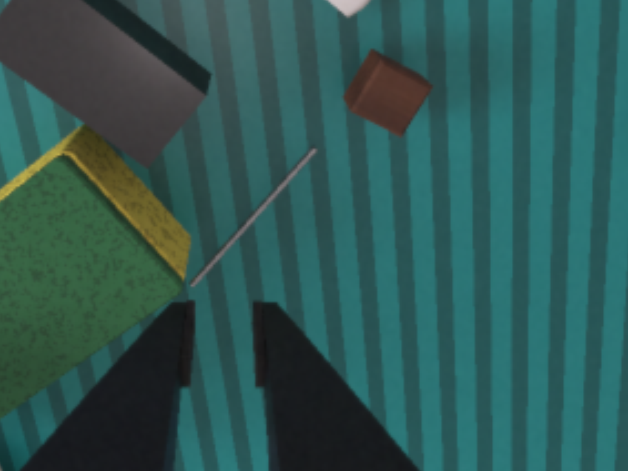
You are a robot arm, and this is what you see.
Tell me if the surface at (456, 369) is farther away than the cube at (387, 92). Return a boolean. True
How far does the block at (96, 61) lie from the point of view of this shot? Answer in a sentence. It's roughly 19.7 cm from the lens.
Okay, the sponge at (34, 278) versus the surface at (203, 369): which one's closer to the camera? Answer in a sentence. The sponge at (34, 278) is closer to the camera.
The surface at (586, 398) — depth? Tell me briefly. 32.2 cm, roughly.
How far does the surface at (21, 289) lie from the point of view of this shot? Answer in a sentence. That's 22.5 cm.
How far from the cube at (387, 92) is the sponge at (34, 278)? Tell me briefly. Around 14.0 cm, point to point.
